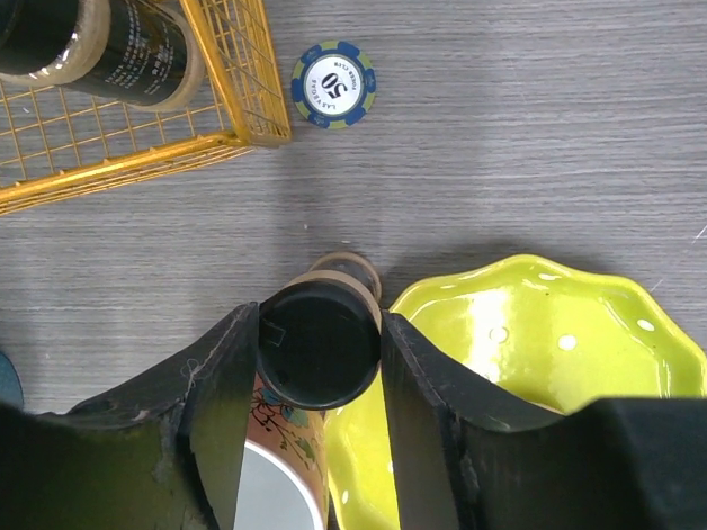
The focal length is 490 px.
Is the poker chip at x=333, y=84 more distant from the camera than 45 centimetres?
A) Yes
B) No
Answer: B)
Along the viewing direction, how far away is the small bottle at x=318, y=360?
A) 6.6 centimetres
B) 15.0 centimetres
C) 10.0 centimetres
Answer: B)
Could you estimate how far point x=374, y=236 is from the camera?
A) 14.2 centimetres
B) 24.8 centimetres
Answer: B)
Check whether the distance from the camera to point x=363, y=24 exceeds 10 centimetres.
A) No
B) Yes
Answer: B)
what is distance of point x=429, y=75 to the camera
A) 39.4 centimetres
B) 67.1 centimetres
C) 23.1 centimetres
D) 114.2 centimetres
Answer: C)
